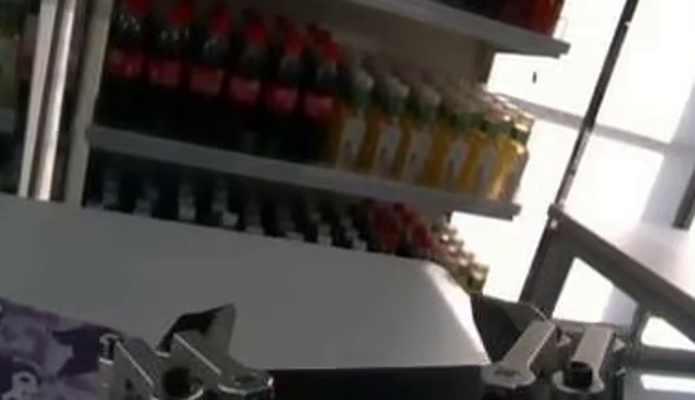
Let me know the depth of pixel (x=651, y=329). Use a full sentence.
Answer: In this image, the depth of pixel (x=651, y=329) is roughly 2465 millimeters.
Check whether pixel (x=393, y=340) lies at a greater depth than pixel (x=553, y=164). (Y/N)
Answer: N
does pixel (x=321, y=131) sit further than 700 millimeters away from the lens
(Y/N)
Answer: Y
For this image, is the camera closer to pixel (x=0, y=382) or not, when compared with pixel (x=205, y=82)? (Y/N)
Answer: Y
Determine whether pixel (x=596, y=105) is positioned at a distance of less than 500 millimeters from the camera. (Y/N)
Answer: N
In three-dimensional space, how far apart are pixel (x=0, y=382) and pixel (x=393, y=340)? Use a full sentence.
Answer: The straight-line distance between pixel (x=0, y=382) and pixel (x=393, y=340) is 289 millimeters.
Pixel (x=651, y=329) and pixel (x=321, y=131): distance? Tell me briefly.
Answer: Straight-line distance, pixel (x=651, y=329) to pixel (x=321, y=131): 1914 millimeters.
